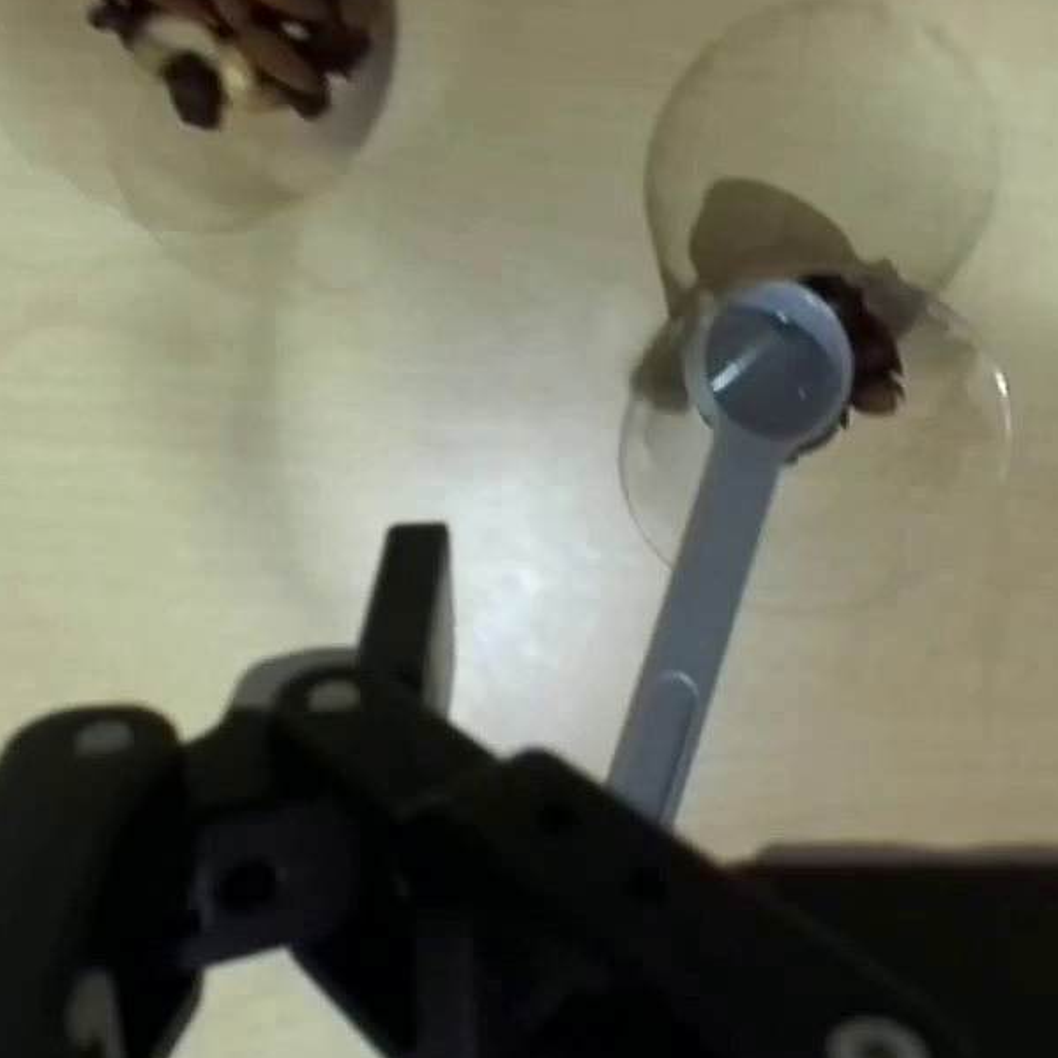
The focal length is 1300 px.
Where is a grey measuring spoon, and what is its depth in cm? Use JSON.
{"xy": [703, 583], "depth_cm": 30.8}
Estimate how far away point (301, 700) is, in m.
0.113
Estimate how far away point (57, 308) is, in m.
0.357
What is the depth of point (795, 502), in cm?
37.8
